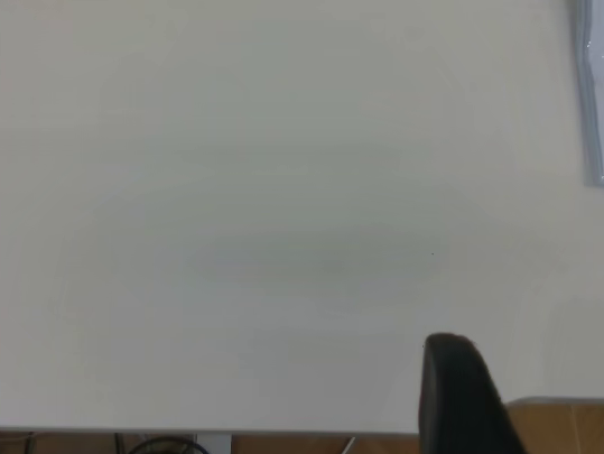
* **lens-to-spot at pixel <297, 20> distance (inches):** 23
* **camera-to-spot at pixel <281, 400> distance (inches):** 18
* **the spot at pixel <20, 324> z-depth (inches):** 19
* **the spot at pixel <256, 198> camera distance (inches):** 21
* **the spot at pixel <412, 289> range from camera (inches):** 19
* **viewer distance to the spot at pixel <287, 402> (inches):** 18
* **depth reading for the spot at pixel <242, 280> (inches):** 19
